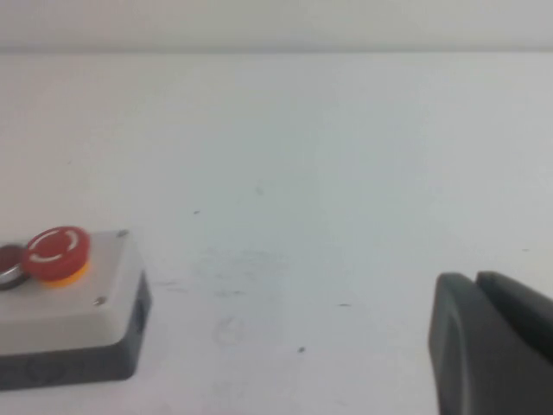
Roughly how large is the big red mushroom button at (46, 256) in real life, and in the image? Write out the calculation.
True size: about 3.8 cm
Edges: (22, 256), (88, 256)
Size in pixels = 88 - 22 = 66 px
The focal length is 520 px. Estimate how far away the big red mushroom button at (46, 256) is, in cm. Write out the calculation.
Depth = focal length * true size / size in pixels = 520 * 3.8 / 66 = 29.9 cm
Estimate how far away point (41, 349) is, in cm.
31.9
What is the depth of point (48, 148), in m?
0.60
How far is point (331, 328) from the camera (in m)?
0.36
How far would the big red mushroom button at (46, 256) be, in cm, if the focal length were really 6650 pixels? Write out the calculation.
Depth = focal length * true size / size in pixels = 6650 * 3.8 / 66 = 382.9 cm
